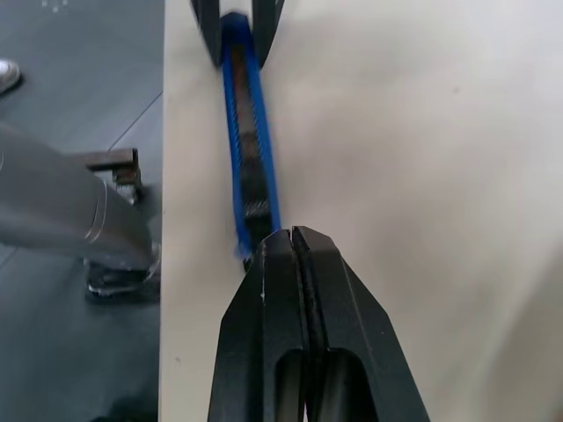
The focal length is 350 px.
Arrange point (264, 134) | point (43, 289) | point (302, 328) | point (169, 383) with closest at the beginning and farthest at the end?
point (302, 328), point (169, 383), point (264, 134), point (43, 289)

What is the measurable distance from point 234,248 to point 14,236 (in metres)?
0.259

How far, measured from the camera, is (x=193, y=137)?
0.139m

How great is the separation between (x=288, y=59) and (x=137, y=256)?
403 mm

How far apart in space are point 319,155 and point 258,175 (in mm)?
28

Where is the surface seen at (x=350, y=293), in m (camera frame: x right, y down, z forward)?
(0.014, 0.016, 0.068)

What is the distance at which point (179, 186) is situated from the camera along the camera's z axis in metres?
0.130

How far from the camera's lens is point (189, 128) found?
14.0 cm

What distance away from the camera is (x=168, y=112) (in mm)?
142

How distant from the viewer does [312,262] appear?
7.4cm

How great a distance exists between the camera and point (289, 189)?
0.133 meters

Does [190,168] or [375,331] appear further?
[190,168]

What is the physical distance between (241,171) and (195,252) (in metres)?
0.033

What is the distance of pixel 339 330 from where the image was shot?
60 mm

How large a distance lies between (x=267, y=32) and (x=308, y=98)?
0.104ft

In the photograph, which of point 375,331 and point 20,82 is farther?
point 20,82

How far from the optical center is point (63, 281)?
2.633 ft

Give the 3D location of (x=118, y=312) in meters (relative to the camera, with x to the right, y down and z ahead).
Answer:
(-0.361, 0.234, 0.791)

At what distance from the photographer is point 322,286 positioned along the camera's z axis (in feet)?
0.224

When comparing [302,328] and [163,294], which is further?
[163,294]

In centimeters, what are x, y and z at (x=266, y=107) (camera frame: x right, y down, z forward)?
(-0.4, -4.3, 14.6)

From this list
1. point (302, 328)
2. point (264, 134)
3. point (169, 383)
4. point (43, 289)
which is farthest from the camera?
point (43, 289)
